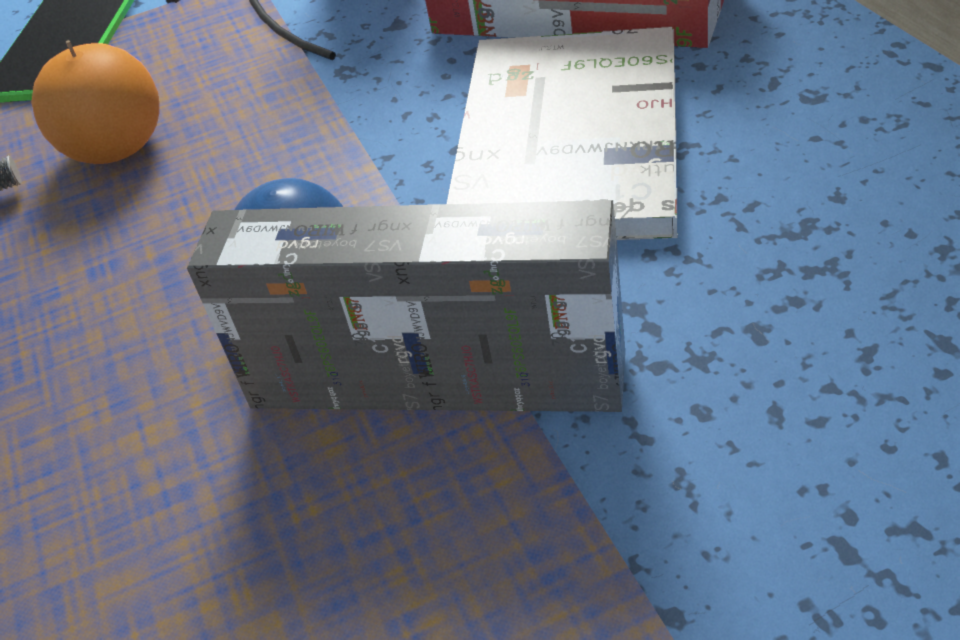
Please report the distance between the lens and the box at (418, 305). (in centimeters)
48.6 centimeters
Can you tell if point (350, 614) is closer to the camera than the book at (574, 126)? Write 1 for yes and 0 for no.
1
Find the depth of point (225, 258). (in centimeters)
48.8 centimeters
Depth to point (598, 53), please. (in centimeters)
70.6 centimeters
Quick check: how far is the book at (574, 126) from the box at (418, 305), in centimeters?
21.7 centimeters
